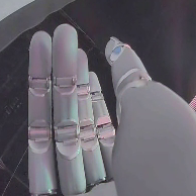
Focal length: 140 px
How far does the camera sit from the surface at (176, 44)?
39.5in.
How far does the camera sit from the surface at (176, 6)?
33.7in.
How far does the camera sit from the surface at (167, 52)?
41.6in.
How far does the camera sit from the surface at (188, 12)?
33.4in.
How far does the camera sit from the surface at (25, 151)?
27.4in.
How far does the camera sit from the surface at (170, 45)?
40.3in.
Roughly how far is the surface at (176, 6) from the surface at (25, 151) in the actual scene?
51.0in.
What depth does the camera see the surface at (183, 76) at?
44.3in.
